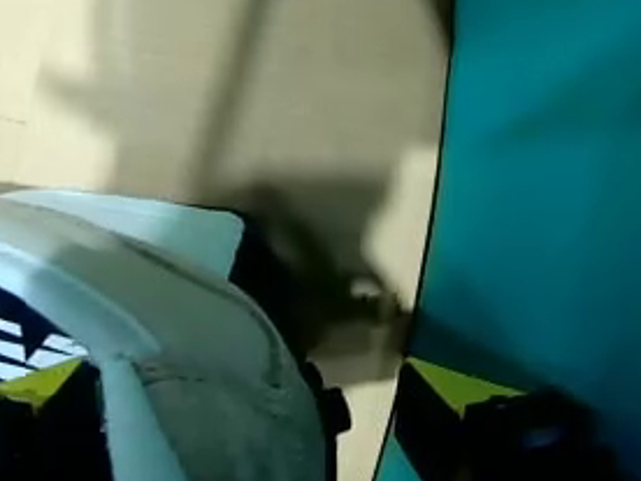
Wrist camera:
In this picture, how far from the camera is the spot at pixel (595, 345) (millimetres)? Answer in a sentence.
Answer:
The range from the camera to the spot at pixel (595, 345) is 90 millimetres.
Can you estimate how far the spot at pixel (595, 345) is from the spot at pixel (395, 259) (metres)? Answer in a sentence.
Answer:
The distance of the spot at pixel (395, 259) from the spot at pixel (595, 345) is about 0.089 metres.
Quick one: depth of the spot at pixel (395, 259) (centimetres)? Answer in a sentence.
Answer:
Along the camera's viewing axis, the spot at pixel (395, 259) is 17.2 centimetres out.
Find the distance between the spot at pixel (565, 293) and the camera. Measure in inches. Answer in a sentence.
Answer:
The distance from the camera to the spot at pixel (565, 293) is 4.1 inches.
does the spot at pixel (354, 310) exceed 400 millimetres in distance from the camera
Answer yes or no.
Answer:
no
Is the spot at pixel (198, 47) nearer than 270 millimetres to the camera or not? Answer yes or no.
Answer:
yes
